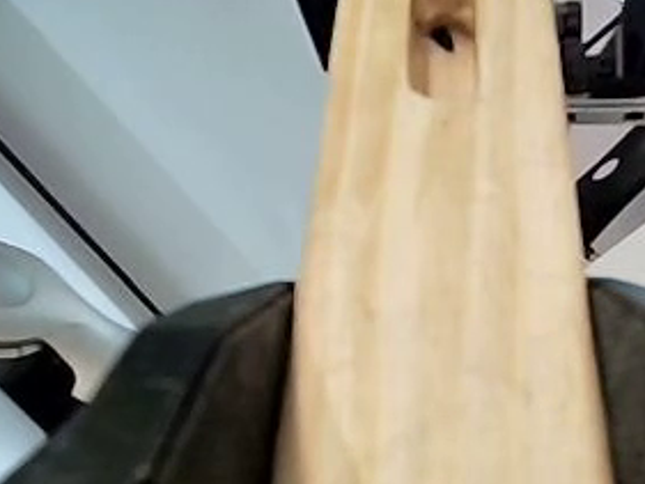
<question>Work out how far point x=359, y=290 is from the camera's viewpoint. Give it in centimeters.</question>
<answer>Roughly 8.7 centimeters.</answer>
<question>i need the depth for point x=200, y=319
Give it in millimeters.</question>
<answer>Roughly 76 millimeters.</answer>
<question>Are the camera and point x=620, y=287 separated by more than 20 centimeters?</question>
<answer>Nope.</answer>
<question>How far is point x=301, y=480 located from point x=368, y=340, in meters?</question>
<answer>Roughly 0.018 meters.</answer>
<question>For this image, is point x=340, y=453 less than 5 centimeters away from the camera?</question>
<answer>Nope.</answer>
